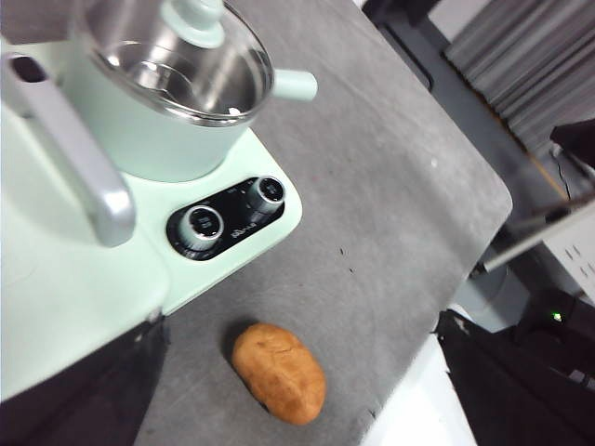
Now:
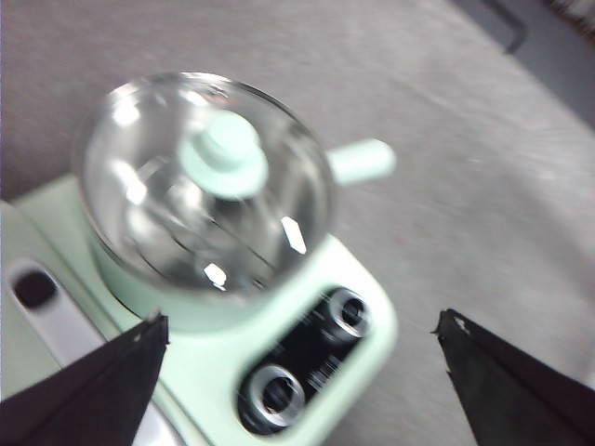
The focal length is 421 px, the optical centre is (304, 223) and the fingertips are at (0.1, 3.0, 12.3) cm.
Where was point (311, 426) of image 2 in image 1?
[224, 255]
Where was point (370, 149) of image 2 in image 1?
[301, 76]
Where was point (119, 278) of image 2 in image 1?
[89, 90]
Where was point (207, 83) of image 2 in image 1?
out of view
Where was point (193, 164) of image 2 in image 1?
[170, 15]
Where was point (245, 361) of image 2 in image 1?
[178, 205]
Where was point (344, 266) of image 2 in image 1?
[268, 165]
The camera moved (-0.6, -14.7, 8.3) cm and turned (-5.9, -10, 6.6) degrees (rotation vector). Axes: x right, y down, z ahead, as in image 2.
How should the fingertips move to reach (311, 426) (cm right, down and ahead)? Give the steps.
In image 1: (224, 255)
Lens distortion: small
Corrected for the turn = (224, 255) rotated by (5.9, 10, -6.6) degrees = (300, 216)
Disparity in y = 216 - 426 = -210 px
Pixels from centre = 216 - 223 = -7 px
Depth = (focal length * move down - pixels from centre * move ahead) / disparity = (421 * (-14.7) - (-7) * 8.3) / (-210) = (-6188.7 - (-58.1)) / (-210) = -6130.6 / (-210) = 29.2 cm
Right of the camera = (x - centre x) * depth / focal length = (311 - 304) * 29.2 / 421 = 0.5 cm
Down from the camera = (y - centre y) * depth / focal length = (426 - 223) * 29.2 / 421 = 14.1 cm
From the fingertips = (right, down, depth) - fingertips = (0.5, 14.1, 29.2) - (0.1, 3.0, 12.3) = (0.4, 11.1, 16.9) cm
Between the fingers? no
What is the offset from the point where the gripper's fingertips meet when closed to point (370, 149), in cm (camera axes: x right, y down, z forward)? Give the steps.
In image 1: (301, 76)
Lens distortion: small
Corrected for the turn = (301, 76) rotated by (5.9, 10, -6.6) degrees = (356, 21)
Disparity in y = 21 - 149 = -128 px
Pixels from centre = 21 - 223 = -202 px
Depth = (focal length * move down - pixels from centre * move ahead) / disparity = (421 * (-14.7) - (-202) * 8.3) / (-128) = (-6188.7 - (-1676.6)) / (-128) = -4512.1 / (-128) = 35.3 cm
Right of the camera = (x - centre x) * depth / focal length = (370 - 304) * 35.3 / 421 = 5.5 cm
Down from the camera = (y - centre y) * depth / focal length = (149 - 223) * 35.3 / 421 = -6.2 cm
From the fingertips = (right, down, depth) - fingertips = (5.5, -6.2, 35.3) - (0.1, 3.0, 12.3) = (5.4, -9.2, 23.0) cm
Between the fingers? no
